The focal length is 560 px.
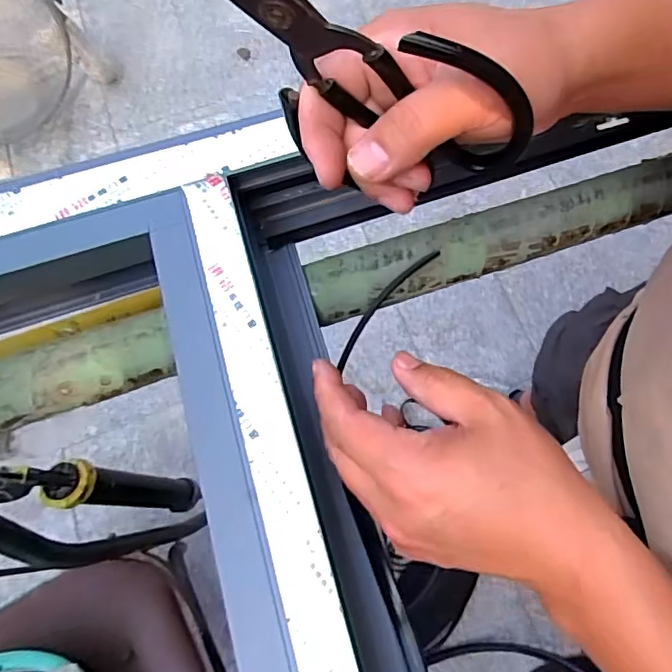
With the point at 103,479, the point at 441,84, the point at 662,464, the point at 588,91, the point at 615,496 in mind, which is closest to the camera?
the point at 441,84

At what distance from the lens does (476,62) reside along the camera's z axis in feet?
0.70

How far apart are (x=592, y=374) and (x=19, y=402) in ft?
1.33

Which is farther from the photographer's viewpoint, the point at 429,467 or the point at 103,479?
the point at 103,479

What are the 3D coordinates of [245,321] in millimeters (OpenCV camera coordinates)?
(-47, -10, 331)

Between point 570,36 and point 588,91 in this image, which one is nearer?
point 570,36

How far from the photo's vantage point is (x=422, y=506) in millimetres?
281

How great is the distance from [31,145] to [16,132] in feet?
0.17

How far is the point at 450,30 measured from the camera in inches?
9.21

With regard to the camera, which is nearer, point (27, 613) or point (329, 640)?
point (329, 640)

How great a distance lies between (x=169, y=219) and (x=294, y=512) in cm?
18.3

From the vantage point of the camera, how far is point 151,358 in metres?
0.42

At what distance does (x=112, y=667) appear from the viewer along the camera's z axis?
947mm

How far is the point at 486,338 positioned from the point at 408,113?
1268mm

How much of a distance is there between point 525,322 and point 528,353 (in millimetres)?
82

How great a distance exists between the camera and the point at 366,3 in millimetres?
1760

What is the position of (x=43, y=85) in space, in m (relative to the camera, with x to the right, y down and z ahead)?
(-0.887, -0.795, 1.859)

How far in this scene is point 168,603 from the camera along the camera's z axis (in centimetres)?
99.8

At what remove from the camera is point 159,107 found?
1.80m

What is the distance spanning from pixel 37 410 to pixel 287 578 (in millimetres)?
228

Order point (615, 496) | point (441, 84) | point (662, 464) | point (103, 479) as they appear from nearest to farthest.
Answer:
point (441, 84), point (662, 464), point (615, 496), point (103, 479)

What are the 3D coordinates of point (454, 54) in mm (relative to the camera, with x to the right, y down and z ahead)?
(49, -115, 211)

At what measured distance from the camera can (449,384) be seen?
0.31 m
